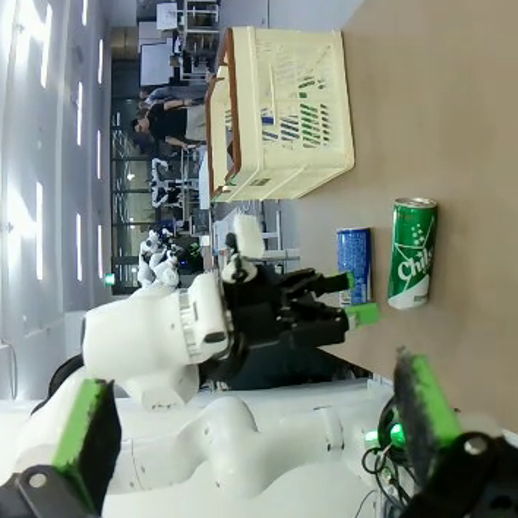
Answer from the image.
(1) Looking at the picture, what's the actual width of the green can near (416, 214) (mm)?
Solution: It's about 49 mm across.
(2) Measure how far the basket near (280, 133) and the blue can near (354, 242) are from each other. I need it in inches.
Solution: It comes to 8.4 in.
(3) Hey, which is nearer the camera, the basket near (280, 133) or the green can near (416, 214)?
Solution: That's the green can.
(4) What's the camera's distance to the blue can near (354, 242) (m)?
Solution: The blue can near (354, 242) sits about 0.812 m away.
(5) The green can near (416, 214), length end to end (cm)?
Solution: I'd put the green can near (416, 214) at 13.7 cm.
